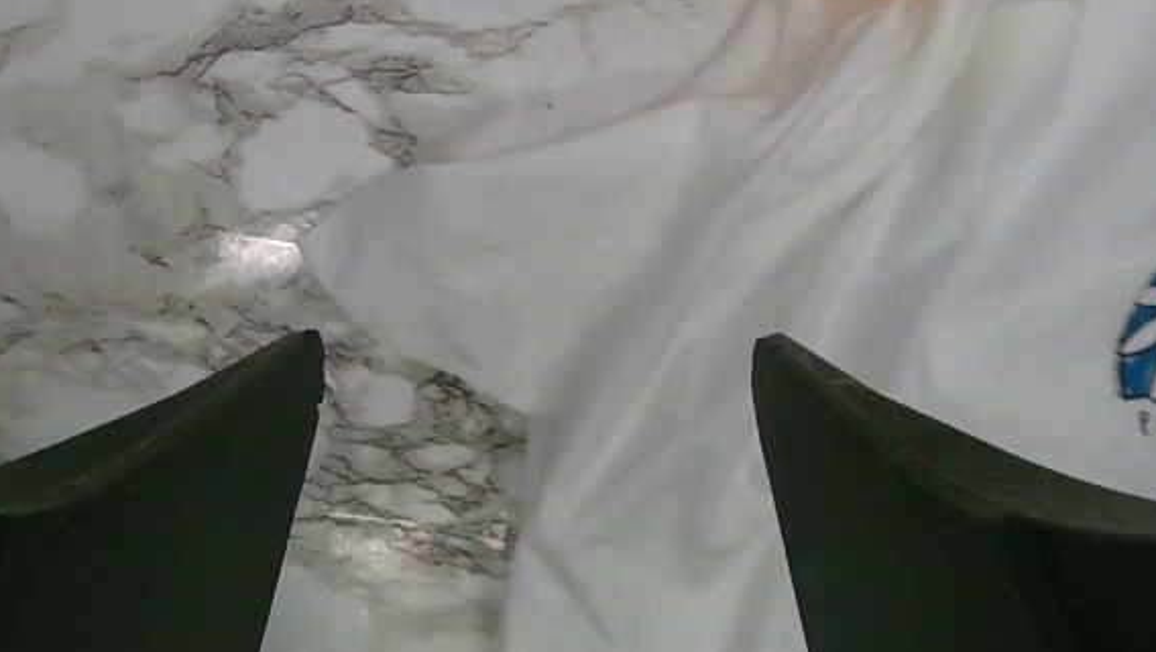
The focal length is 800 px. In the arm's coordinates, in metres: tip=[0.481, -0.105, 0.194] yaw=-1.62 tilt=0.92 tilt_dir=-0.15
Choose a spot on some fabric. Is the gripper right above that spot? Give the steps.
Fabric: pixel (941, 180)
Where the gripper would land: (504, 315)
Offset right in the picture ~ 0.163 m
Offset up in the picture ~ 0.050 m
Picture right, in the arm's axes = (cos(yaw), sin(yaw)) = (cos(-1.62), sin(-1.62)) = (-0.049, -0.999)
Picture up, in the arm's axes = (-sin(yaw), cos(yaw)) = (0.999, -0.049)
Move = offset right * picture right + offset up * picture up = 0.163 * (-0.049, -0.999) + 0.050 * (0.999, -0.049) = (0.042, -0.165) m
Target = tip + move = (0.481, -0.105) + (0.042, -0.165) = (0.523, -0.270) m
Length of the move = sqrt(0.042**2 + (-0.165)**2) = 0.170 m
Lined up (within 0.02 m)? 0.170 >= 0.02, so no
